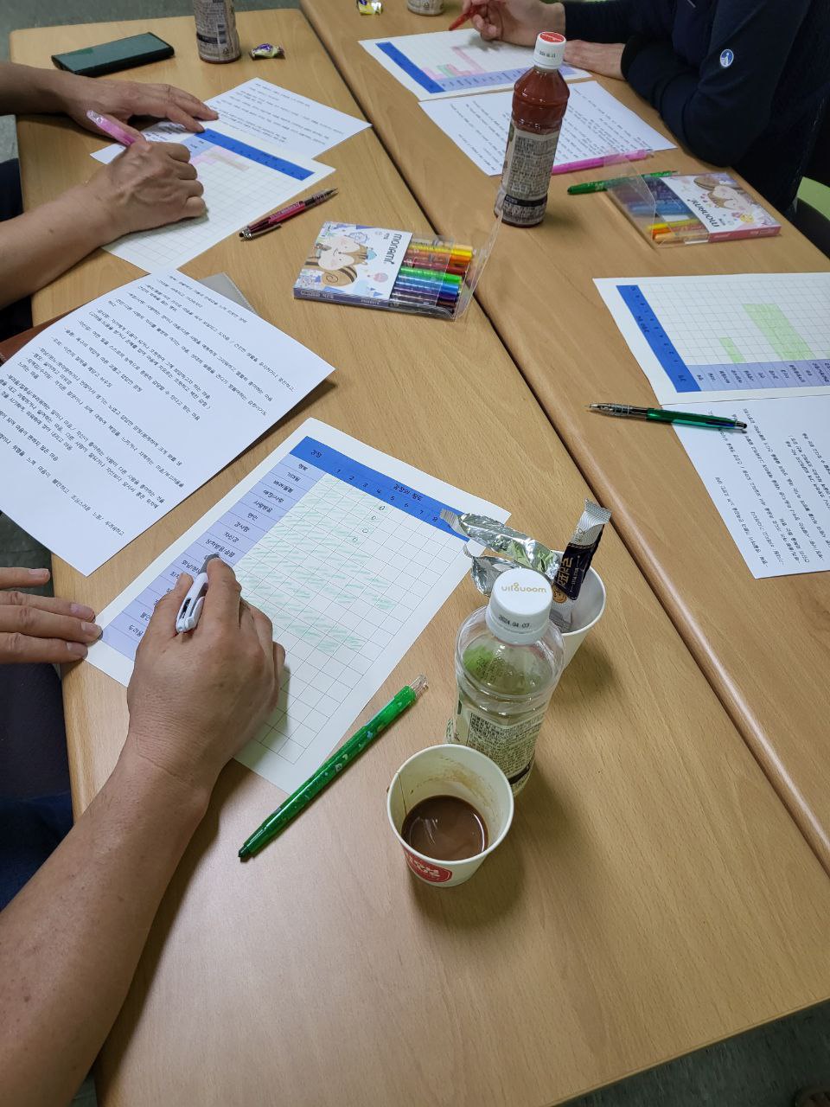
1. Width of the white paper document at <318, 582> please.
around 9.4 inches
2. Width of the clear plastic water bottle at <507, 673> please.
around 2.1 inches
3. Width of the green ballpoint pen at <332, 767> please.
around 0.4 inches
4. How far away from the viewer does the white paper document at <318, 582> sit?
around 22.9 inches
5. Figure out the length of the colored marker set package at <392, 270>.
around 6.1 inches
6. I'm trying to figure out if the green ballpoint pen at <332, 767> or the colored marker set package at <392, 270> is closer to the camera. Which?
the green ballpoint pen
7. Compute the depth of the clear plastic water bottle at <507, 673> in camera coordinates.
around 18.1 inches
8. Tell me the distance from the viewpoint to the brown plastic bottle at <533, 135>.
around 30.4 inches
